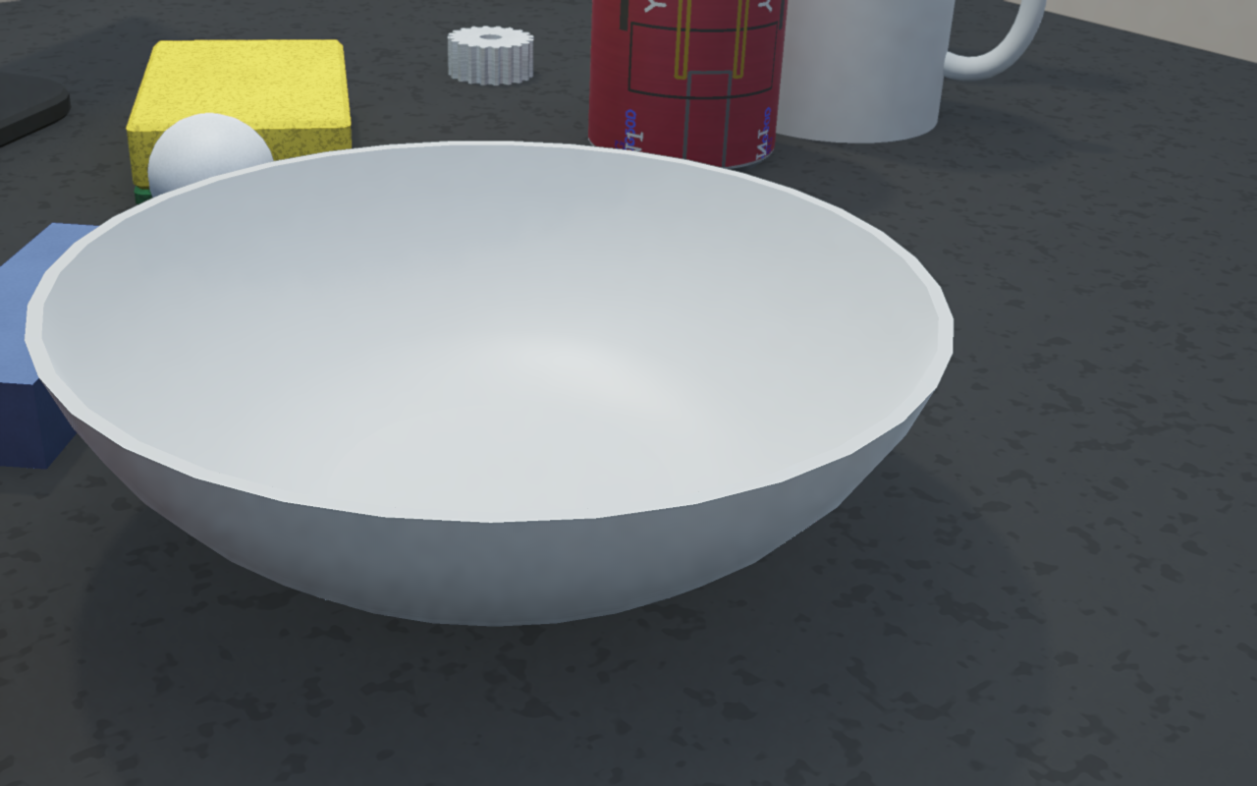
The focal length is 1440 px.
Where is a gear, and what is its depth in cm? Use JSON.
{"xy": [490, 55], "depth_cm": 64.1}
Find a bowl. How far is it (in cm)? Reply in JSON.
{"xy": [489, 370], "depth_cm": 38.0}
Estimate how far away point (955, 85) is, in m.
0.678
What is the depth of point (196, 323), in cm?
34.5
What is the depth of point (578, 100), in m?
0.630
